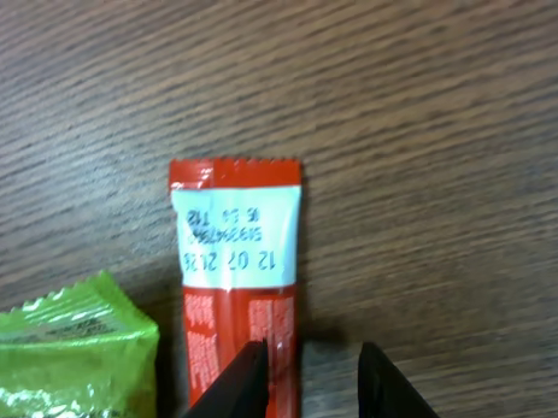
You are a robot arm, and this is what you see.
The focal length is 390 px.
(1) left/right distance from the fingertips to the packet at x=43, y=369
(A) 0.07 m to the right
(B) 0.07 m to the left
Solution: B
